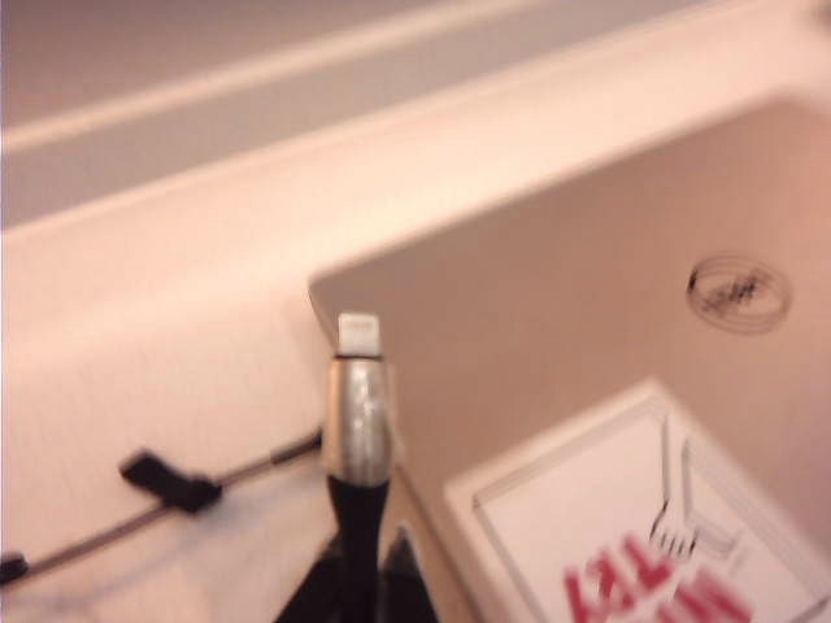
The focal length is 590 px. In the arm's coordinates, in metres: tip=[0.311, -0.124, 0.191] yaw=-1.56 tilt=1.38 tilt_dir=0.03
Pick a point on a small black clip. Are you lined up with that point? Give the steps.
Small black clip: pixel (169, 483)
Spot straight below the gripper: below the image
Offset right in the image ≈ -0.104 m
Offset up in the image ≈ 0.085 m
Image right, in the arm's axes = (cos(yaw), sin(yaw)) = (cos(-1.56), sin(-1.56)) = (0.011, -1.000)
Image up, in the arm's axes = (-sin(yaw), cos(yaw)) = (1.000, 0.011)
Move = offset right * image right + offset up * image up = -0.104 * (0.011, -1.000) + 0.085 * (1.000, 0.011) = (0.084, 0.105) m
New position = tip + move = (0.311, -0.124) + (0.084, 0.105) = (0.395, -0.019) m
Length of the move = sqrt(0.084^2 + 0.105^2) = 0.134 m
Lined up (within 0.02 m)? 0.134 >= 0.02, so no
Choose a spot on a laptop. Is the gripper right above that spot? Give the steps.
Laptop: pixel (584, 349)
Spot straight below the gripper: below the image
Offset right in the image ≈ 0.063 m
Offset up in the image ≈ 0.127 m
Image right, in the arm's axes = (cos(yaw), sin(yaw)) = (cos(-1.56), sin(-1.56)) = (0.011, -1.000)
Image up, in the arm's axes = (-sin(yaw), cos(yaw)) = (1.000, 0.011)
Move = offset right * image right + offset up * image up = 0.063 * (0.011, -1.000) + 0.127 * (1.000, 0.011) = (0.128, -0.062) m
New position = tip + move = (0.311, -0.124) + (0.128, -0.062) = (0.439, -0.186) m
Length of the move = sqrt(0.128^2 + (-0.062)^2) = 0.142 m
Lined up (within 0.02 m)? 0.142 >= 0.02, so no
